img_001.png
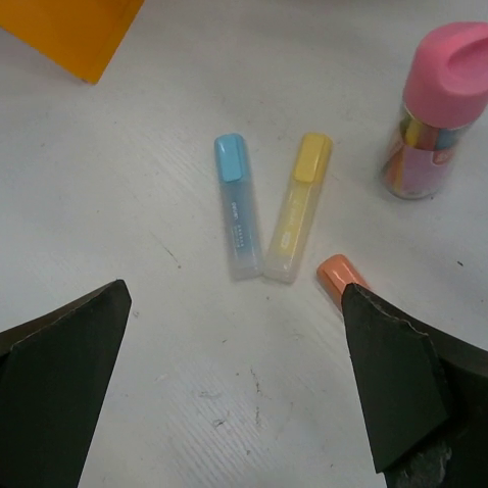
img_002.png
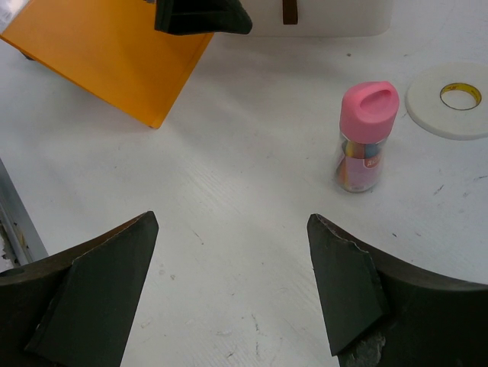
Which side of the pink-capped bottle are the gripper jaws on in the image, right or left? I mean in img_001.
left
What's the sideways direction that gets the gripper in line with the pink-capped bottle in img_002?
right
